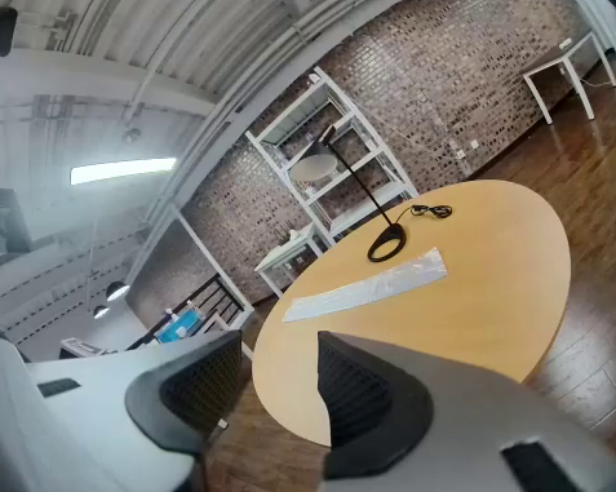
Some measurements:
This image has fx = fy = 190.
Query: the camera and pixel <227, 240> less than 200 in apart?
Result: Yes.
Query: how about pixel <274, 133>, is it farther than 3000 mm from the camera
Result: No.
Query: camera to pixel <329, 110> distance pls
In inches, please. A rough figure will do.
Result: The camera is 81 in from pixel <329, 110>.
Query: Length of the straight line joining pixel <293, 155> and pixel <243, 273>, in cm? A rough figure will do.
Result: Best guess: 206 cm.
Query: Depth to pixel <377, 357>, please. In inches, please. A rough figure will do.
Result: Close to 3 in.
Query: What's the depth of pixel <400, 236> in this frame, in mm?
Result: Roughly 619 mm.
